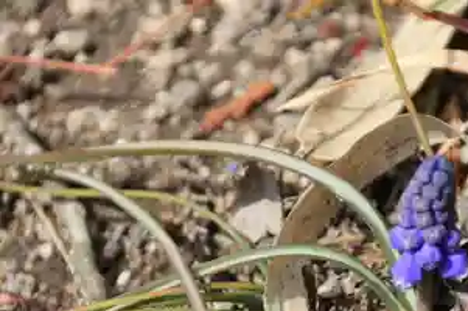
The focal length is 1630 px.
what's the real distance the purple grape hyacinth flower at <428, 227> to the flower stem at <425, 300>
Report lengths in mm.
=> 21 mm
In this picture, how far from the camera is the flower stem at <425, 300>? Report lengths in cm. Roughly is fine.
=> It's roughly 32 cm from the lens.
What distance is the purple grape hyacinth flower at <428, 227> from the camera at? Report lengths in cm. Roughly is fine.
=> That's 31 cm.
